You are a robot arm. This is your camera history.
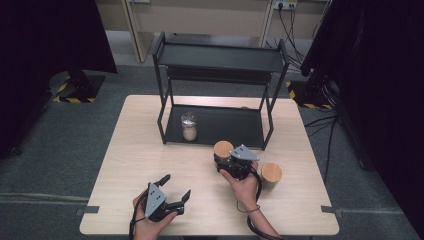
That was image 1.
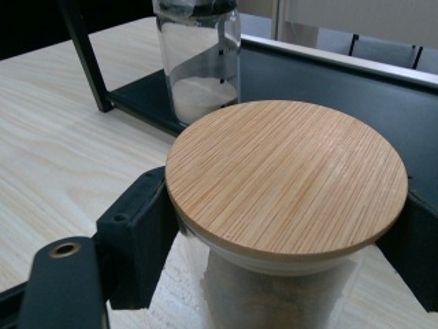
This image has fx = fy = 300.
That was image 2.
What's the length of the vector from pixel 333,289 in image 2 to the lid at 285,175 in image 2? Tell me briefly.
Just about 31 millimeters.
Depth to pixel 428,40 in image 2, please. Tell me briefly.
1241 millimeters or so.
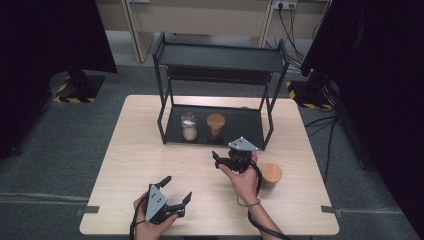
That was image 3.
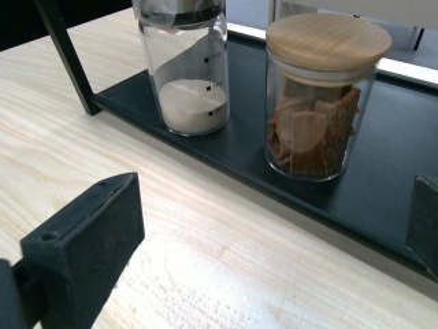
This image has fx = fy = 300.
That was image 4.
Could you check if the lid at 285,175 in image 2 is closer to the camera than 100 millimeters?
Yep.
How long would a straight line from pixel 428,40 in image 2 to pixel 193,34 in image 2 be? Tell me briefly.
Roughly 1494 millimeters in a straight line.
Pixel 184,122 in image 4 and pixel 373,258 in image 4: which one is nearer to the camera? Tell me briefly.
Pixel 373,258 in image 4, it seems.
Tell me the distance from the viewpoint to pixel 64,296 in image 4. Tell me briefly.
It's roughly 52 millimeters from the lens.
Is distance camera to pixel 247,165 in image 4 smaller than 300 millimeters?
Yep.
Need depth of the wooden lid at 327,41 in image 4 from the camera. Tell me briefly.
I'd say 152 millimeters.
